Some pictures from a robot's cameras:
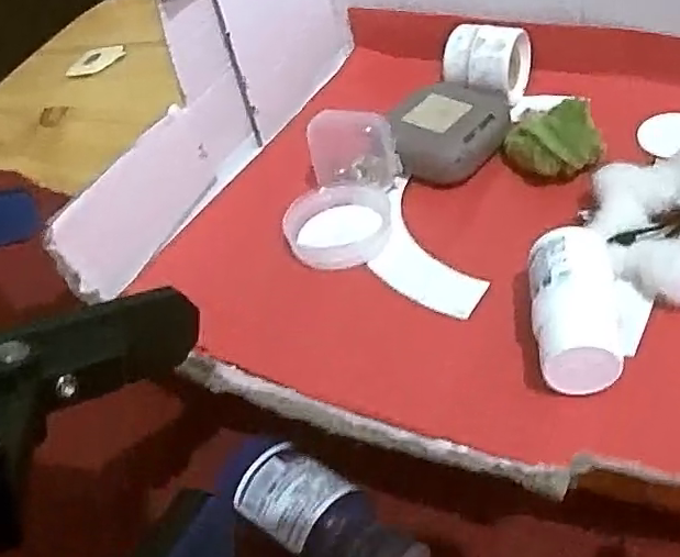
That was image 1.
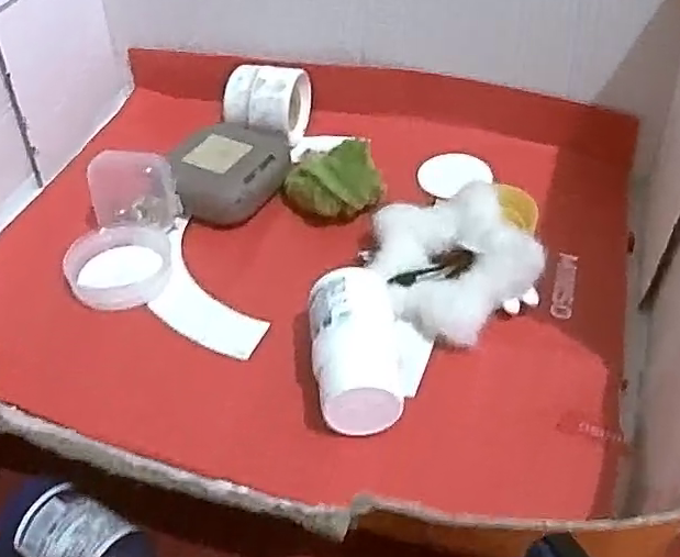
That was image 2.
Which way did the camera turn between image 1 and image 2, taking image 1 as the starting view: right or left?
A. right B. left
A. right

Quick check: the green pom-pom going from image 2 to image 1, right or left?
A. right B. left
A. right

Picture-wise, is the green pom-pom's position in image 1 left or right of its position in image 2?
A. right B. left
A. right

